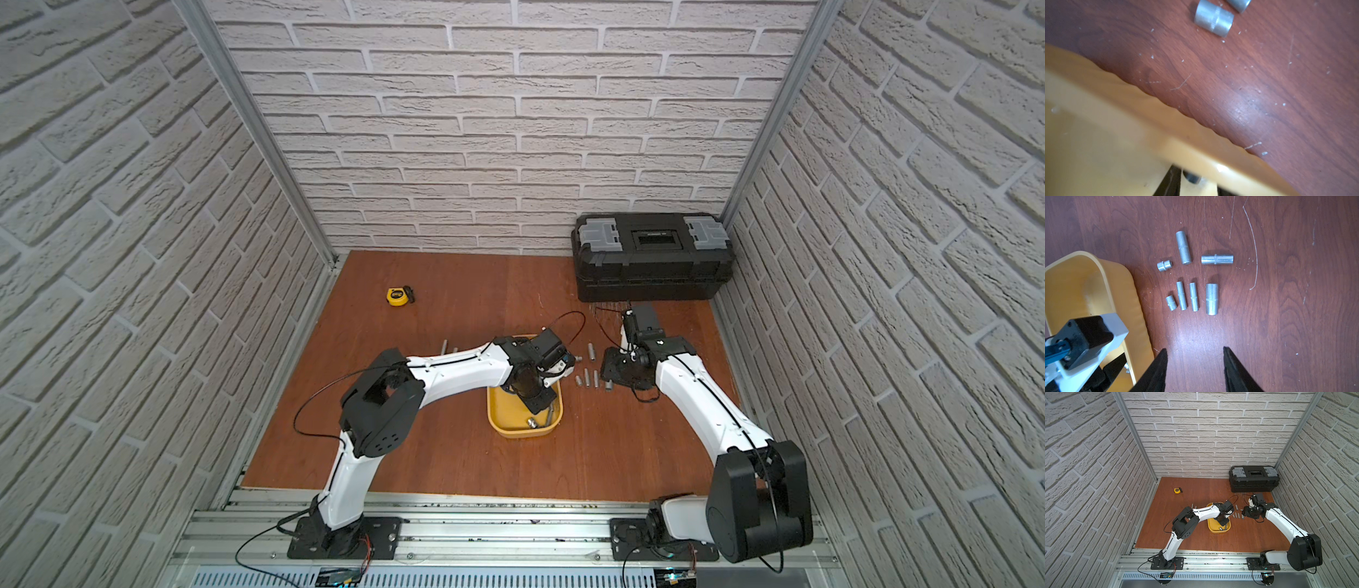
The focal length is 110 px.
The z-distance from the camera to the point at 1237,21 is 8 cm.
The point at 1283,20 appears at a camera distance of 9 cm.
The actual distance between the point at 1101,179 and the point at 1164,168 is close to 6 cm.
From the point at 1259,136 to the point at 1283,20 it is 9 cm.
The z-distance from the camera to the point at 1286,170 is 11 cm.
The distance from the camera to the point at 1142,86 is 9 cm.
The z-distance from the camera to the point at 1164,168 is 10 cm.
